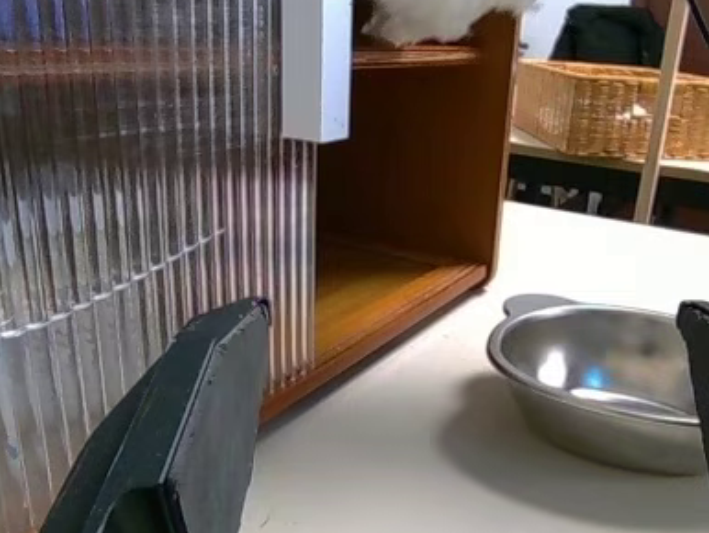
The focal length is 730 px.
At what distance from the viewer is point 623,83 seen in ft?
3.58

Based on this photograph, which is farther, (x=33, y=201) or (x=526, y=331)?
(x=526, y=331)

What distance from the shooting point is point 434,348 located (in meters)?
0.43

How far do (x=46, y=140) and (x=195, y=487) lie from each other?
0.18m

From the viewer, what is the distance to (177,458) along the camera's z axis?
0.07 m

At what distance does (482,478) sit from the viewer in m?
0.29

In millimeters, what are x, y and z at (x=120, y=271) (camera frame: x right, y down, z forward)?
(-78, 2, 252)

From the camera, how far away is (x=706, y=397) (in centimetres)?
9.6

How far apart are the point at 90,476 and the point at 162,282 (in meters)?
0.20

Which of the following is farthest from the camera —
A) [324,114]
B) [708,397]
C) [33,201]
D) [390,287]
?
[390,287]

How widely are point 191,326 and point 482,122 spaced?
1.444ft

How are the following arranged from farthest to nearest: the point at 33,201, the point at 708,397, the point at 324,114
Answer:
1. the point at 324,114
2. the point at 33,201
3. the point at 708,397

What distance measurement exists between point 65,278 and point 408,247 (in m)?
0.35

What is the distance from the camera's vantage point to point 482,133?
1.668 feet

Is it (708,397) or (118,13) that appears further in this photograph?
(118,13)

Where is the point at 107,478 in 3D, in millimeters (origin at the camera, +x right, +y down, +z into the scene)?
(-23, 20, 70)

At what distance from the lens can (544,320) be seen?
38.0cm

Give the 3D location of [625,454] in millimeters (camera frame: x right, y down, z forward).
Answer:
(116, 81, 298)

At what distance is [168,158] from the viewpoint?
0.856 feet

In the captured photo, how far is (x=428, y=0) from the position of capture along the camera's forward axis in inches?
13.41

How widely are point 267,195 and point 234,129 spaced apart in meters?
0.03

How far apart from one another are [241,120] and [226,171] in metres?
0.02

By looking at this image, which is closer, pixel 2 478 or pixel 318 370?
pixel 2 478
